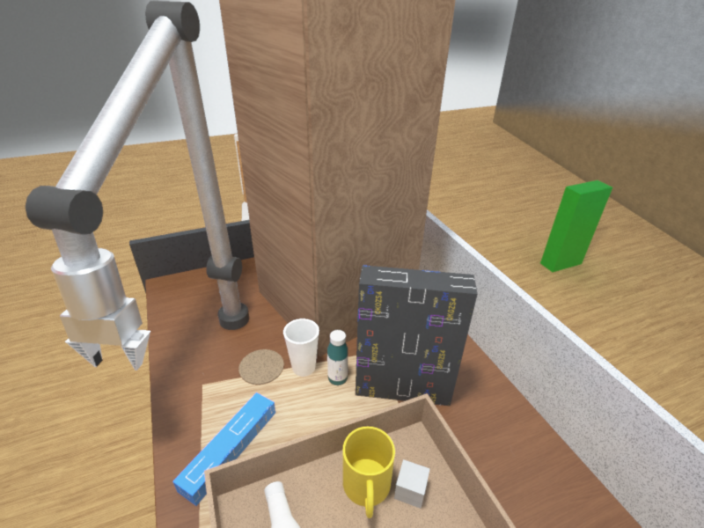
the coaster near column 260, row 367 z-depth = 92.0 cm.
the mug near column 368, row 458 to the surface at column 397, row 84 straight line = 65.5 cm.
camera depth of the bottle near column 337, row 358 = 84.1 cm.
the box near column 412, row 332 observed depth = 74.8 cm.
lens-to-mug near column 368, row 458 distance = 74.8 cm.
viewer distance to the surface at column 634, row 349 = 217.6 cm.
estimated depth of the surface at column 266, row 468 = 70.7 cm.
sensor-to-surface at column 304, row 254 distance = 82.6 cm.
